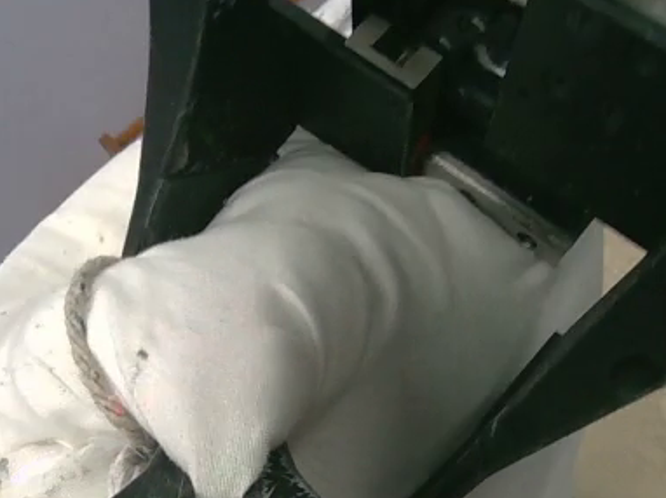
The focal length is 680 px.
Prompt: Work out how far the surface at (459,495) is from the camera's viewpoint.
Response: 5.9 in

Prompt: Does the camera see the surface at (197,375) at a greater distance than the surface at (492,145)?
Response: No

Prompt: How far away does the surface at (630,220) sit from the point where this was shot?
Response: 5.2 in

